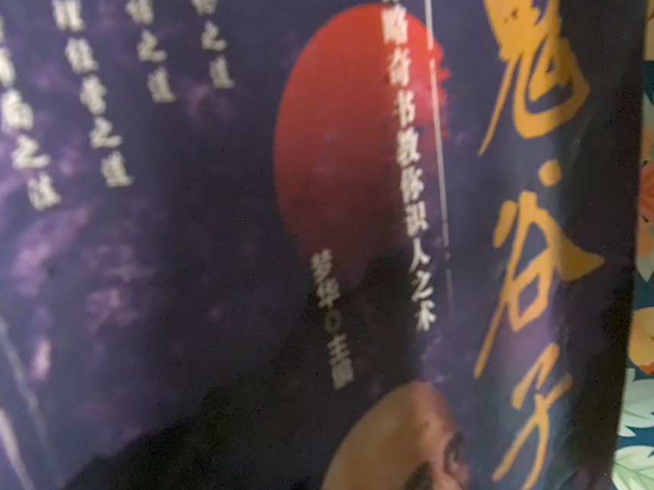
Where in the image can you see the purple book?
[213, 196]

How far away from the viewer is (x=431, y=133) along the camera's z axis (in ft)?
0.29

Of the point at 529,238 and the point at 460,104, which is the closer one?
the point at 460,104

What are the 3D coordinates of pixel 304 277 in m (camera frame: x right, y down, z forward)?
(-0.003, 0.005, 0.075)

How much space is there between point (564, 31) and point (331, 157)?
0.07 metres

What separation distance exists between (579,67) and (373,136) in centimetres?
6.5

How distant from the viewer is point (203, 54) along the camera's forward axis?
6.0 cm

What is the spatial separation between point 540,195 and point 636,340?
246 mm

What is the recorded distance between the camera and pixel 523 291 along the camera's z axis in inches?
4.68

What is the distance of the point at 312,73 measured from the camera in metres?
0.07

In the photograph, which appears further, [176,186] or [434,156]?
[434,156]

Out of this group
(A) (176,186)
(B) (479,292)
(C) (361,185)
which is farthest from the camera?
(B) (479,292)

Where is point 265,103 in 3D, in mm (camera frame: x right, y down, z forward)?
(-8, -17, 66)

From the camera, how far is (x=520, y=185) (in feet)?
0.37

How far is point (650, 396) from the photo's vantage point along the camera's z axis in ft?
1.06

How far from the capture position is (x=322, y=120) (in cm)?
7.4

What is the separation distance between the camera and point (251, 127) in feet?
0.21

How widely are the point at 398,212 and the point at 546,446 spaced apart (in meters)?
0.09
